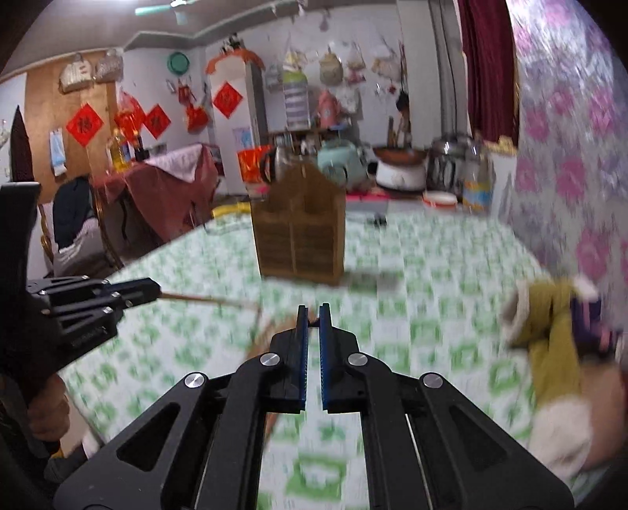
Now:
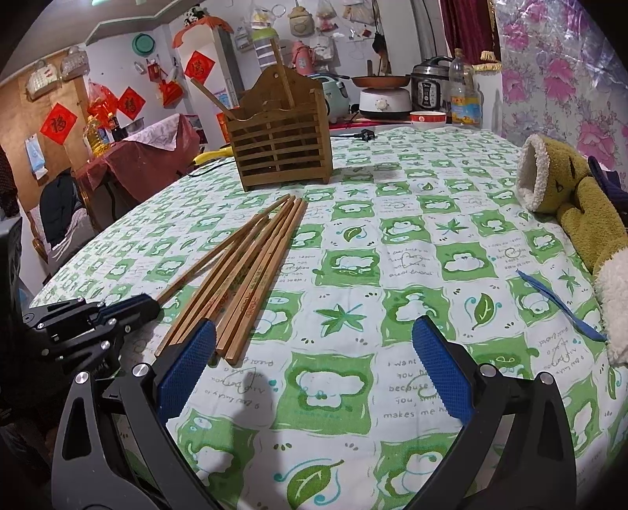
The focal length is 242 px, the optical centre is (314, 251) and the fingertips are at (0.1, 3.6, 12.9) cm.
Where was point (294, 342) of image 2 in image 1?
[301, 444]
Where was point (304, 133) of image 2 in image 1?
[322, 240]
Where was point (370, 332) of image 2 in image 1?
[350, 443]
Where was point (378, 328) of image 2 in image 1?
[356, 441]
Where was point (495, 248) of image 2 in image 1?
[459, 384]
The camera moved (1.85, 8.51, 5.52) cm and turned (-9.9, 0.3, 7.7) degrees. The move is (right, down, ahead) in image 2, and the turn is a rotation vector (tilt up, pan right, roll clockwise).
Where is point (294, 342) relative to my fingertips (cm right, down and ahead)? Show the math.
Same point in image 1: (301, 444)
Lens distortion: too large to triangulate
Estimated depth: about 13.0 cm
Right of the camera: about -1.1 cm
Down from the camera: about 5.2 cm
From the fingertips = (right, down, depth) - fingertips = (-1.1, 5.2, 13.0) - (0.1, 3.6, 12.9) = (-1.2, 1.6, 0.1) cm
Is that point where the fingertips would close? maybe
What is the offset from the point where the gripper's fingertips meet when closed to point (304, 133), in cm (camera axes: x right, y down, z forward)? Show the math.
Same point in image 1: (322, 240)
Lens distortion: too large to triangulate
Estimated depth: about 30.6 cm
Right of the camera: about -1.3 cm
Down from the camera: about -16.2 cm
From the fingertips = (right, down, depth) - fingertips = (-1.3, -16.2, 30.6) - (0.1, 3.6, 12.9) = (-1.4, -19.8, 17.7) cm
Is that point where the fingertips would close? no
